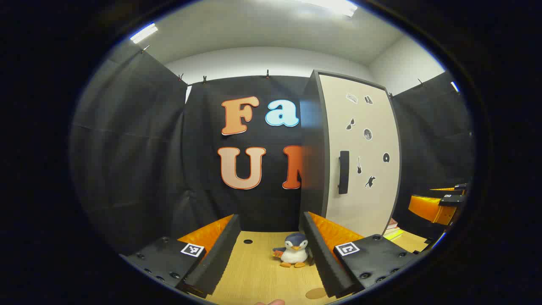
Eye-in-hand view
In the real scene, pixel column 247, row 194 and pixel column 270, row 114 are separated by 641 mm, point to point.
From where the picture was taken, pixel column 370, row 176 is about 370 mm away.
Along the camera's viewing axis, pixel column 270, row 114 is 926 mm out.
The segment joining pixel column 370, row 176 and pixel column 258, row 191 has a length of 674 mm.
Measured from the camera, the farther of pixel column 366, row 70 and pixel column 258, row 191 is pixel column 366, row 70.
